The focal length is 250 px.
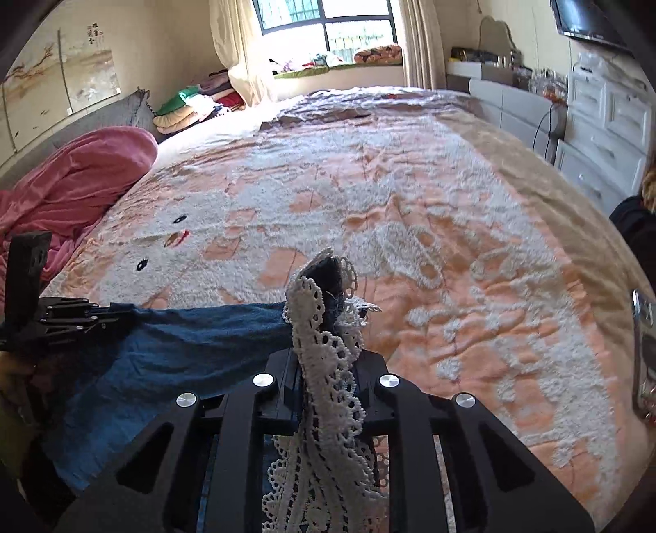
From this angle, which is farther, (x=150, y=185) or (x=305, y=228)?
(x=150, y=185)

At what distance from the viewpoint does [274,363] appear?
87 mm

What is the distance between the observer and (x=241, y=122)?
3.434 ft

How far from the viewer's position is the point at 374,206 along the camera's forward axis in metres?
0.28

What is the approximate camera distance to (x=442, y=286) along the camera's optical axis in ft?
0.63

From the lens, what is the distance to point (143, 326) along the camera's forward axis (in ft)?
0.63

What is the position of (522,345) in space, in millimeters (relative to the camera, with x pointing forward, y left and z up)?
(139, -146, -57)

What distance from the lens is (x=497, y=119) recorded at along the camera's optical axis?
3.910ft

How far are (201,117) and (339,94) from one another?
1283 millimetres

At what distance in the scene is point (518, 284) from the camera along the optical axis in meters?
0.17

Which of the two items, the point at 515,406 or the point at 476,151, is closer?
the point at 515,406

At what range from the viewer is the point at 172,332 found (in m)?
0.18

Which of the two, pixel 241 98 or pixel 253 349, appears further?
pixel 241 98

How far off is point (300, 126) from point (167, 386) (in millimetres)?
751

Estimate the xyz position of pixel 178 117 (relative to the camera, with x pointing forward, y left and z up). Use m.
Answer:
(1.604, 1.271, 1.322)

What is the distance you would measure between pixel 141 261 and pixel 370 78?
109.56 inches

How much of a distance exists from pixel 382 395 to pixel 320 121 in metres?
0.79

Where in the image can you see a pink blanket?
[78,181]
